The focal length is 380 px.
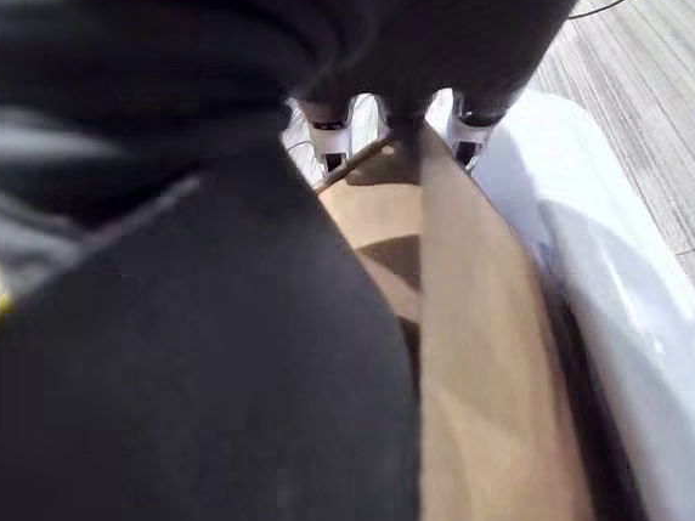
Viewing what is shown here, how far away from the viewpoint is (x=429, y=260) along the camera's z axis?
0.077 m

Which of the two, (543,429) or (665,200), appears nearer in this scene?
(543,429)

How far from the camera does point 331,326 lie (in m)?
0.059

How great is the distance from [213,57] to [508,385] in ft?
0.230

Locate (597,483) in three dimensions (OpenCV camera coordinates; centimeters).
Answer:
(5.5, 4.9, 8.4)

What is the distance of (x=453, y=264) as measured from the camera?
8.1 centimetres

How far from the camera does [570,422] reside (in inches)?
3.40

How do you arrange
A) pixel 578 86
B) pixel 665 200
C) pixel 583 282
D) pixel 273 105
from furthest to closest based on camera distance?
pixel 578 86, pixel 665 200, pixel 583 282, pixel 273 105

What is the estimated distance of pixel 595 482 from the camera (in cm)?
8.4

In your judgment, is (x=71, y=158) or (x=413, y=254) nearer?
(x=71, y=158)

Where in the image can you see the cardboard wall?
(476, 329)

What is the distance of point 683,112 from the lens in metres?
0.614

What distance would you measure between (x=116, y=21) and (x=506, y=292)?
0.268 ft

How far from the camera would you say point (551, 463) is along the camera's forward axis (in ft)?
0.240

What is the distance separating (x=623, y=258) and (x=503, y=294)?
0.265 ft

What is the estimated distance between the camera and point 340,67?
0.075 meters

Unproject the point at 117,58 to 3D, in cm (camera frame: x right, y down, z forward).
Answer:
(-2.7, -2.4, 4.5)

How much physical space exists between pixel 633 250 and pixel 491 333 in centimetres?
10.3
